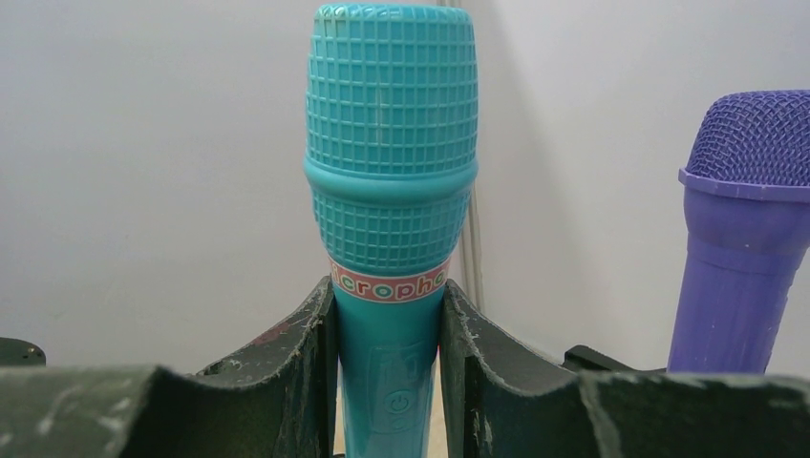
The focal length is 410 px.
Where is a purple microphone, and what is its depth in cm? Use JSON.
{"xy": [746, 172], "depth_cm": 14.7}
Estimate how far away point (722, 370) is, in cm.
17.0
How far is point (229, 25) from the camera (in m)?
0.588
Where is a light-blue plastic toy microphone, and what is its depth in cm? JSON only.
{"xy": [392, 93], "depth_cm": 8.4}
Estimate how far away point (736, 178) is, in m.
0.149
